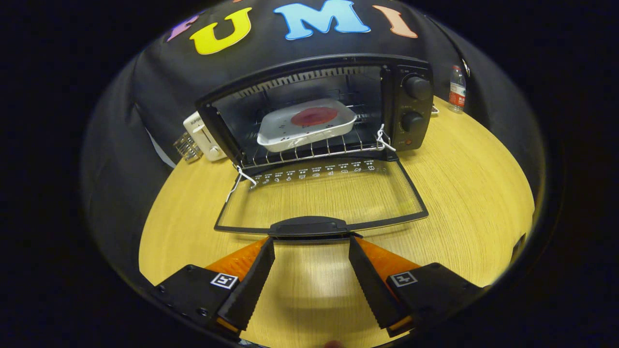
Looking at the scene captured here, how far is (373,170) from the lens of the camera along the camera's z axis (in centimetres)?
24.1

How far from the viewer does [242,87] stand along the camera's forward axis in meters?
0.15

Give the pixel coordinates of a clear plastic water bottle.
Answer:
(456,89)

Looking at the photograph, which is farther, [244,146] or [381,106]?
[244,146]

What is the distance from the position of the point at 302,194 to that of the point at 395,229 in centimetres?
14.4

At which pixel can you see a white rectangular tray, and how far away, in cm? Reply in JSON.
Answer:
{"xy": [305, 126], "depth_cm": 21.9}

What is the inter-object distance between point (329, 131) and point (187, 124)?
0.33 m

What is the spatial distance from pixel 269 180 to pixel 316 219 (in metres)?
0.15

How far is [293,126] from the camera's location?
8.98 inches

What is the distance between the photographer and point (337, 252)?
0.17 metres

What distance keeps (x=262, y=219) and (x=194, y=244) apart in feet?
0.54

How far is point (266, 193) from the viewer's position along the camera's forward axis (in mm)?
256

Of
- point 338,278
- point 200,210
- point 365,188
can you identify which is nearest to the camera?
point 338,278

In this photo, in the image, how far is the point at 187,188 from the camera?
1.099ft

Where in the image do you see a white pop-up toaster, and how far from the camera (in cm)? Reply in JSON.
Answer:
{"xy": [203, 135], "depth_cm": 28.8}

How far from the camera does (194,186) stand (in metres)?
0.33

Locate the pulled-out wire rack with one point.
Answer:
[309,151]

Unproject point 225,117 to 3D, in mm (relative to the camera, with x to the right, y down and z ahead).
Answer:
(-142, -116, 207)

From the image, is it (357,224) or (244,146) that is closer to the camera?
(357,224)

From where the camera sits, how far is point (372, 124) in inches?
9.35

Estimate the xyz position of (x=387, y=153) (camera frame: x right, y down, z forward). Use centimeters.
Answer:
(10.2, -4.3, 20.1)
